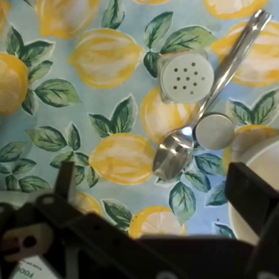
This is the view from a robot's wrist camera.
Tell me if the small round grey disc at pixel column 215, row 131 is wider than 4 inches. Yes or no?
No
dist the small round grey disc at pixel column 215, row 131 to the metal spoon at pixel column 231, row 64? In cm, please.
7.4 centimetres
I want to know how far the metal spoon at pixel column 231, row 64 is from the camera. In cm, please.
30.6 centimetres
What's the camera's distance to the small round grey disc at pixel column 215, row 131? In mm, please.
323 millimetres
